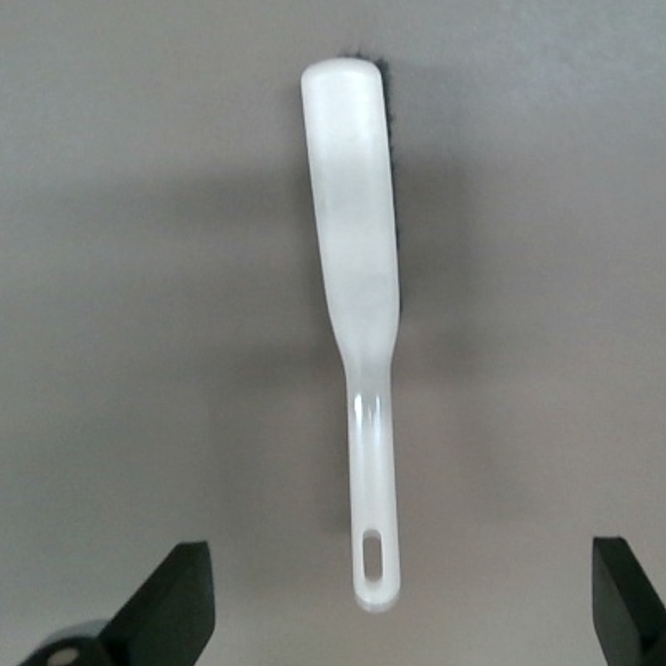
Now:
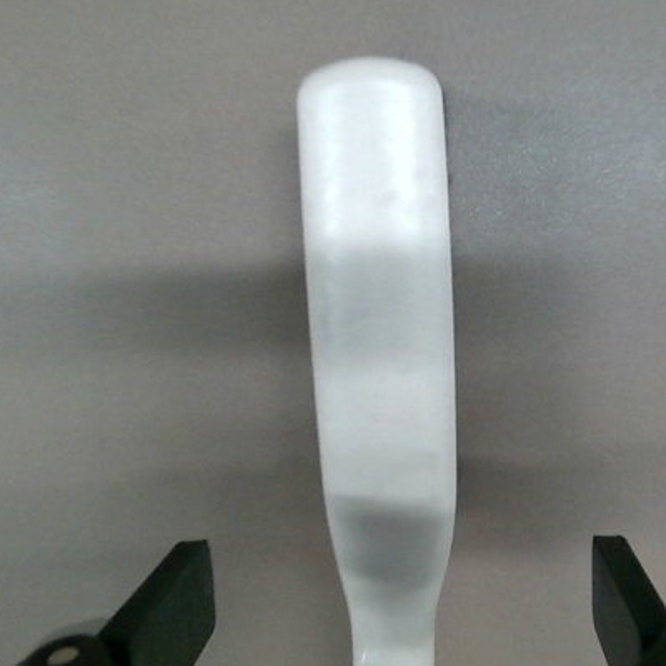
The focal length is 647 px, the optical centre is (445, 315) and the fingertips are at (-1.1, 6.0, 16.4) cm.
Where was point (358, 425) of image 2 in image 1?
[344, 261]
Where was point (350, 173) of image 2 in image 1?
[333, 124]
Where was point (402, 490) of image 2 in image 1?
[367, 297]
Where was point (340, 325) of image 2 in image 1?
[331, 207]
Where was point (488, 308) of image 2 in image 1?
[421, 197]
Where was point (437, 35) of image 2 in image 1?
[383, 24]
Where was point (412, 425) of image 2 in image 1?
[372, 260]
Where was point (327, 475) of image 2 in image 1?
[328, 290]
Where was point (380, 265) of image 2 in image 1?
[352, 174]
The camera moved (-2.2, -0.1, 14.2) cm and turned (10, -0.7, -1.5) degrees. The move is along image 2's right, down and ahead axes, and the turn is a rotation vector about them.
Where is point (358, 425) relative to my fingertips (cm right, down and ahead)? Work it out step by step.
Same point in image 1: (344, 261)
Lens distortion: small
Without the rotation = (344, 261) rotated by (-10, 0.7, 1.5) degrees = (352, 372)
Parallax in y = 372 - 425 = -53 px
Pixels from centre = 372 - 315 = 57 px
Depth = (focal length * move down - pixels from centre * move ahead) / parallax = (647 * (-0.1) - 57 * 14.2) / (-53) = (-64.7 - 809.4) / (-53) = -874.1 / (-53) = 16.5 cm
Right of the camera = (x - centre x) * depth / focal length = (358 - 445) * 16.5 / 647 = -2.2 cm
Down from the camera = (y - centre y) * depth / focal length = (425 - 315) * 16.5 / 647 = 2.8 cm
Offset = (right, down, depth) - fingertips = (-2.2, 2.8, 16.5) - (-1.1, 6.0, 16.4) = (-1.1, -3.2, 0.1) cm
Between the fingers? no
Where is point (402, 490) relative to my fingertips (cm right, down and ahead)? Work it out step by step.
Same point in image 1: (367, 297)
Lens distortion: small
Without the rotation = (367, 297) rotated by (-10, 0.7, 1.5) degrees = (373, 409)
Parallax in y = 409 - 490 = -81 px
Pixels from centre = 409 - 315 = 94 px
Depth = (focal length * move down - pixels from centre * move ahead) / parallax = (647 * (-0.1) - 94 * 14.2) / (-81) = (-64.7 - 1334.8) / (-81) = -1399.5 / (-81) = 17.3 cm
Right of the camera = (x - centre x) * depth / focal length = (402 - 445) * 17.3 / 647 = -1.1 cm
Down from the camera = (y - centre y) * depth / focal length = (490 - 315) * 17.3 / 647 = 4.7 cm
Offset = (right, down, depth) - fingertips = (-1.1, 4.7, 17.3) - (-1.1, 6.0, 16.4) = (0.0, -1.3, 0.9) cm
Between the fingers? maybe
